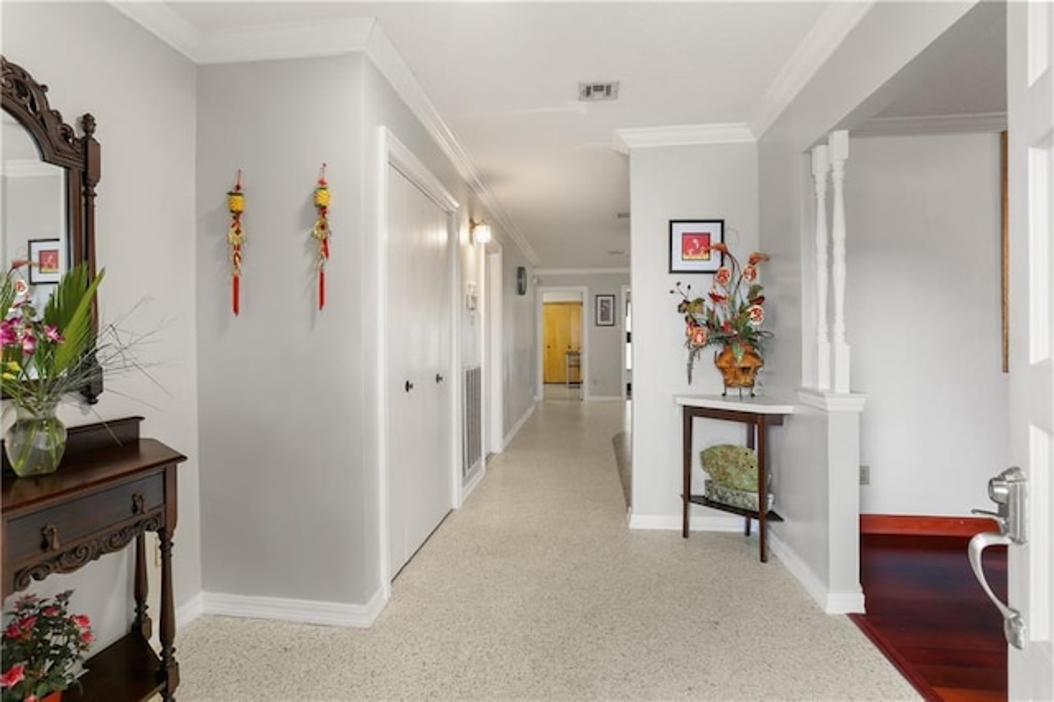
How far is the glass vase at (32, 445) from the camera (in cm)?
131.4
